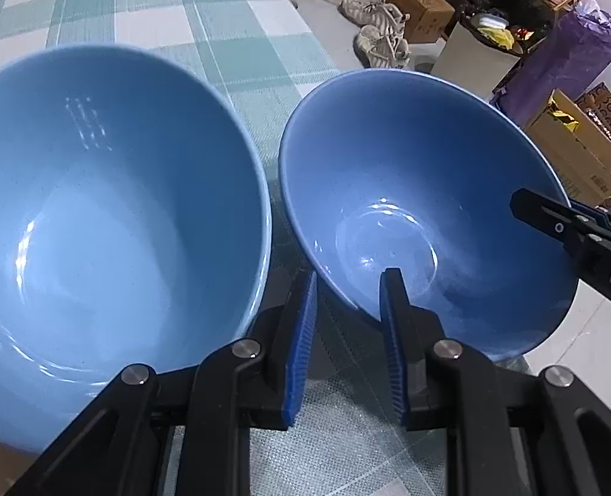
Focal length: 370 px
Query: Can you tell me which is farther away, the spot at column 351, row 31 or the spot at column 382, row 239?
Result: the spot at column 351, row 31
Query: The spot at column 336, row 4 or the spot at column 206, row 181: which one is farther away from the camera?
Result: the spot at column 336, row 4
Query: camera-to-spot at column 471, row 155 minus camera-to-spot at column 334, row 79?
Result: 3.5 cm
Query: how far is it the spot at column 351, row 31 to the spot at column 334, row 79
Result: 113.4 cm
Query: What's the distance to the spot at column 491, row 325 from the camera position?
Result: 17.2 cm
